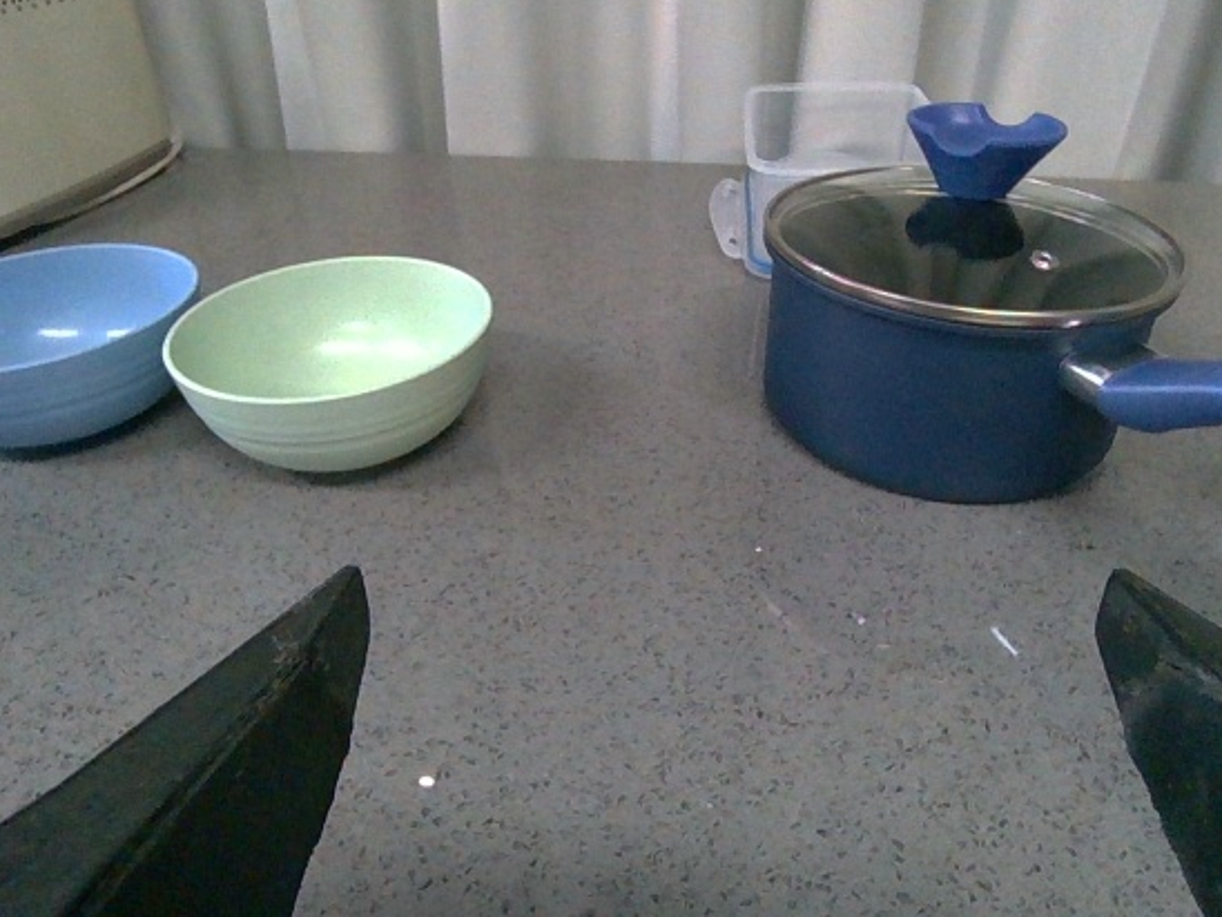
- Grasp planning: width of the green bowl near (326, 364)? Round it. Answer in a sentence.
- It's about 13 centimeters across.
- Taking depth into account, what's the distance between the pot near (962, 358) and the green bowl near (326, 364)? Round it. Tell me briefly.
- Around 30 centimeters.
